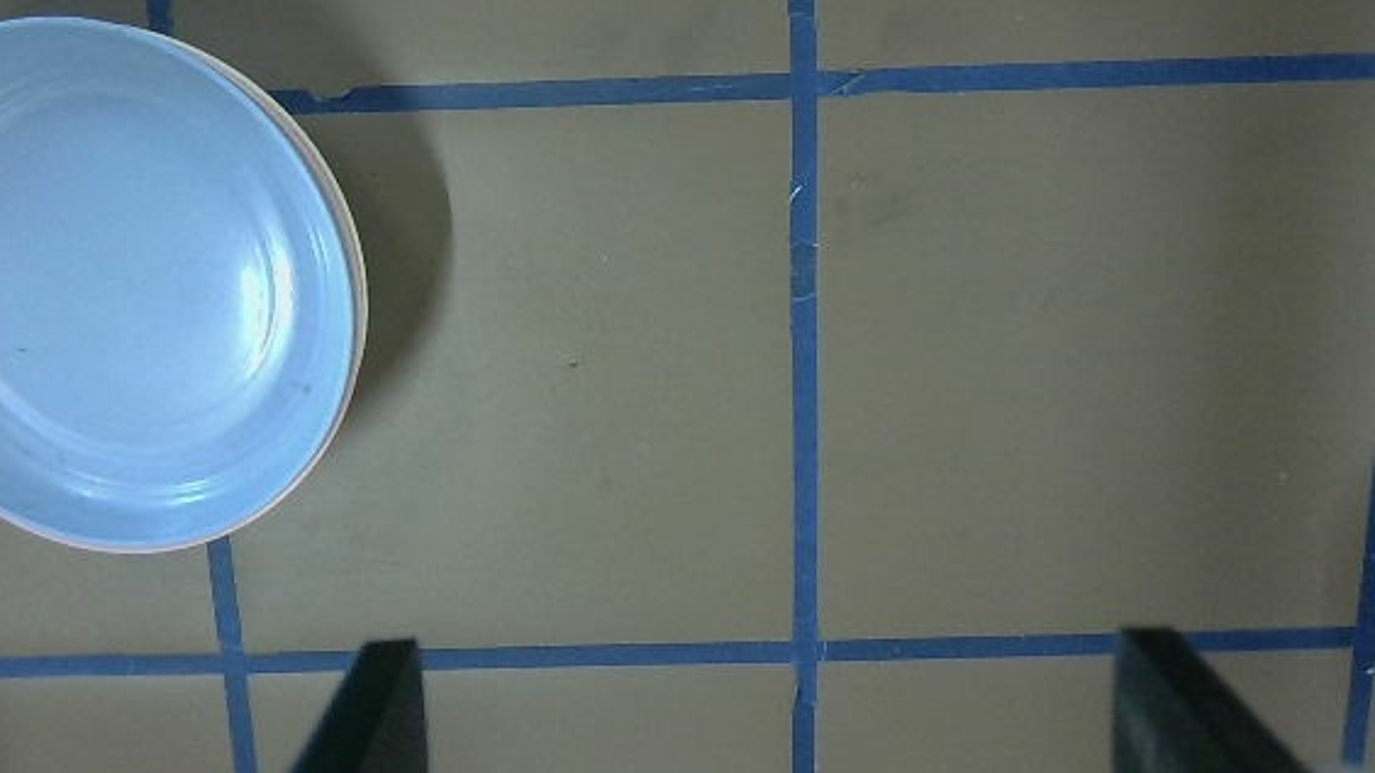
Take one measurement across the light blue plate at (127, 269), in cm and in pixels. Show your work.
Actual span ≈ 20.5 cm
Edge pixels: (129, 28), (129, 549)
Span in pixels = 549 - 28 = 521 px
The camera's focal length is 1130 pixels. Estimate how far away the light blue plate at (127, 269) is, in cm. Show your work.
Distance = focal length * actual span / span in pixels = 1130 * 20.5 / 521 = 44.5 cm
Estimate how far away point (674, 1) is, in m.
0.431
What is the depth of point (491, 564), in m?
0.478
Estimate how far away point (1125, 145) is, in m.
0.438
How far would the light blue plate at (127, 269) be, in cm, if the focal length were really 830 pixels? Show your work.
Distance = focal length * actual span / span in pixels = 830 * 20.5 / 521 = 32.7 cm
